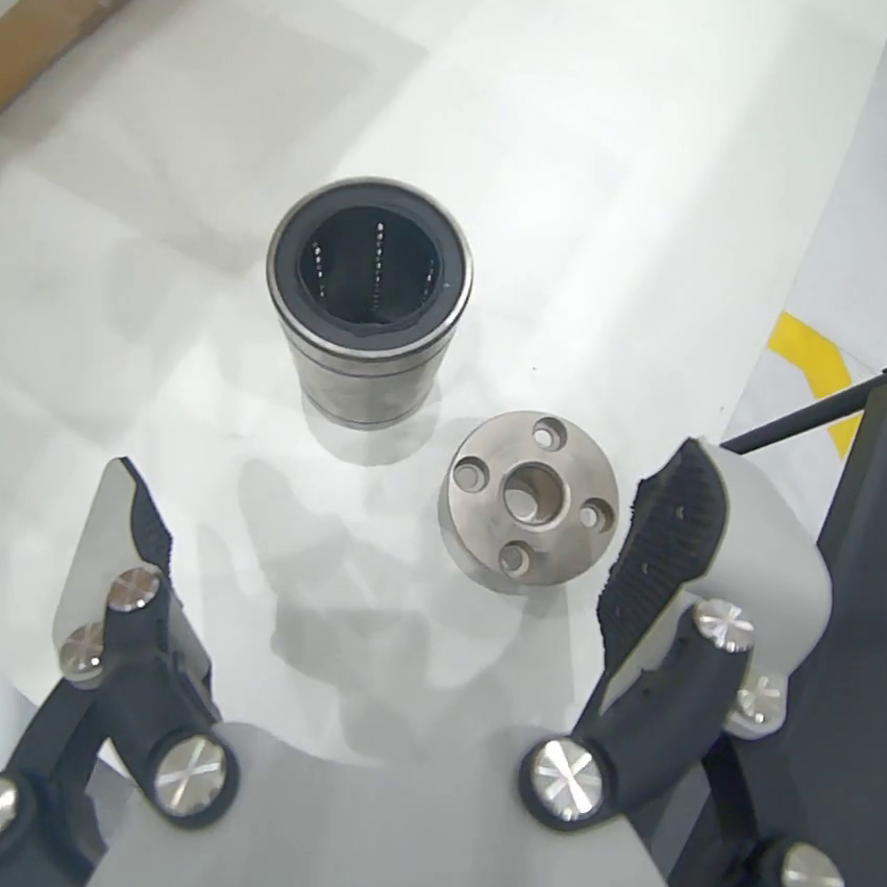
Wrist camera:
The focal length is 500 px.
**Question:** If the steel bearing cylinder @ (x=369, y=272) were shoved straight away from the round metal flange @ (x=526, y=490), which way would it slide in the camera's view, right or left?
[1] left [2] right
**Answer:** [1] left

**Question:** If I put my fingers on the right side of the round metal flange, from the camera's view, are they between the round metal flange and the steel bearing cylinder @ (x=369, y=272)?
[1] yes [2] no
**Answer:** [2] no

